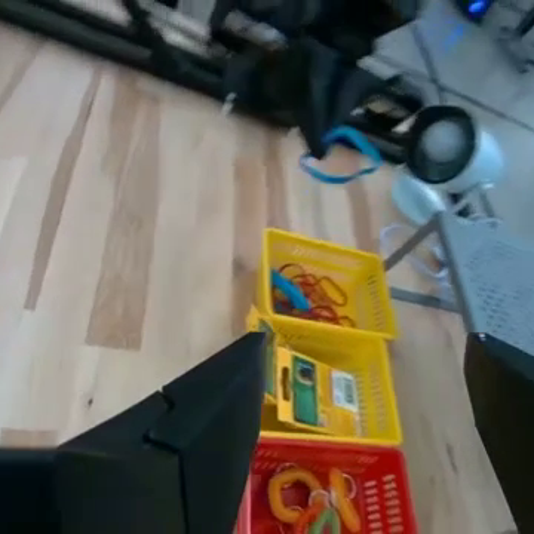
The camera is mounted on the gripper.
1. Relative to my gripper, is the red basket at [374, 465] on the left or the right? Return JSON.
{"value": "right"}
2. Is the red basket at [374, 465] still farther away than 35 cm along the line the tool tip is pointing? Return JSON.
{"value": false}
